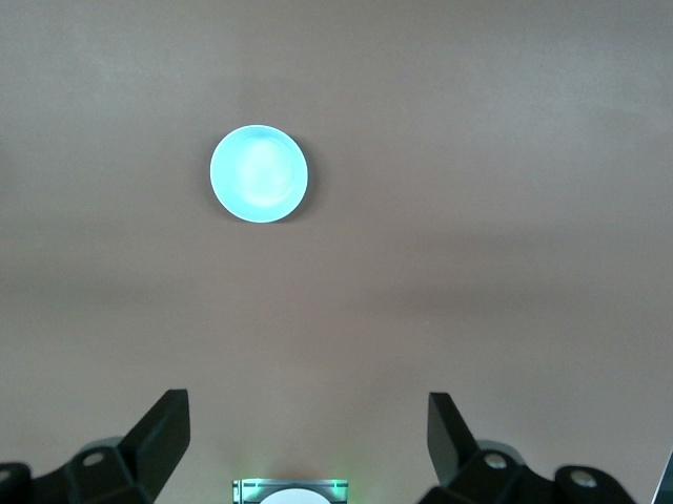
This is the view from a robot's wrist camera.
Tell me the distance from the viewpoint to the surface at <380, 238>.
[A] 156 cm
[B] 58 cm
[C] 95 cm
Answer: B
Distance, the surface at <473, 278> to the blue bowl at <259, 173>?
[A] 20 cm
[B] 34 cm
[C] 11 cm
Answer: B
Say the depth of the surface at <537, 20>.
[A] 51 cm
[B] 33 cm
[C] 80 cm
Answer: A
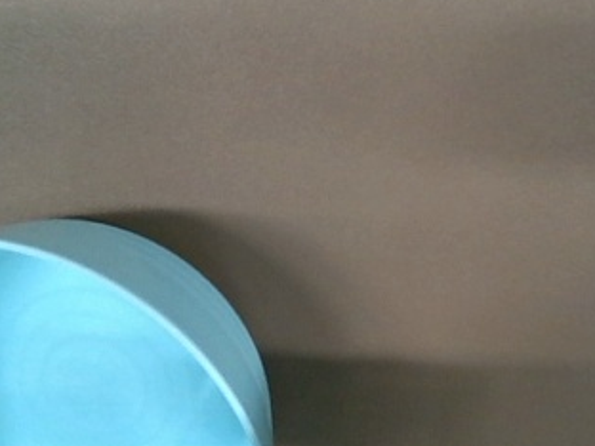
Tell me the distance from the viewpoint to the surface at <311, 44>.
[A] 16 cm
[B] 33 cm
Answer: A
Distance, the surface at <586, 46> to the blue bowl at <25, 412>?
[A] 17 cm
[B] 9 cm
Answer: A
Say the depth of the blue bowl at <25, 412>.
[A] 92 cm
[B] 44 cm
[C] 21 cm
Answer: C
